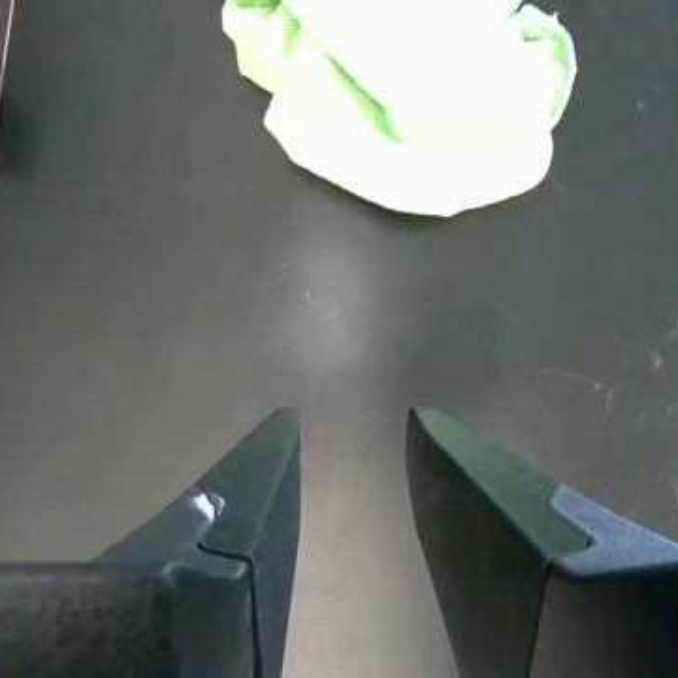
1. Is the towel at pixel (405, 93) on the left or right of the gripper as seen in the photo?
Right.
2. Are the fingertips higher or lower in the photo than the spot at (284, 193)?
Lower.
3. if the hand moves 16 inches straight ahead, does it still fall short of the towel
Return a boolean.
False
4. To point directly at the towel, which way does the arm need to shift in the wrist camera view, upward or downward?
Up.
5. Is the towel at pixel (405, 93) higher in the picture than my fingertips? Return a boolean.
True.
